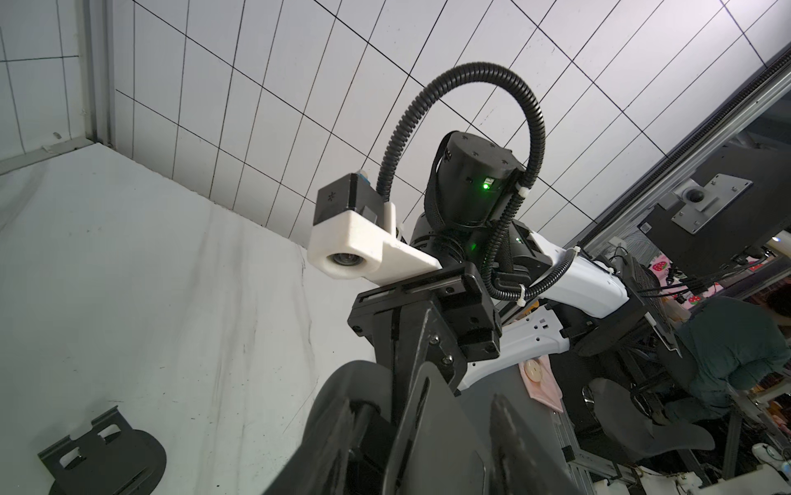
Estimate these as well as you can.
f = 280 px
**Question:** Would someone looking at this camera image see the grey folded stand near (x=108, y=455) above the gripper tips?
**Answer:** no

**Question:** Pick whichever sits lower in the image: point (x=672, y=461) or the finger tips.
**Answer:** point (x=672, y=461)

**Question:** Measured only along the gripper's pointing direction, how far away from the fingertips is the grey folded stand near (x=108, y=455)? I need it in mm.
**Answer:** 110 mm

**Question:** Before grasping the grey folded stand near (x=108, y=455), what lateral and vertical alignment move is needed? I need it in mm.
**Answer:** left 322 mm and down 229 mm

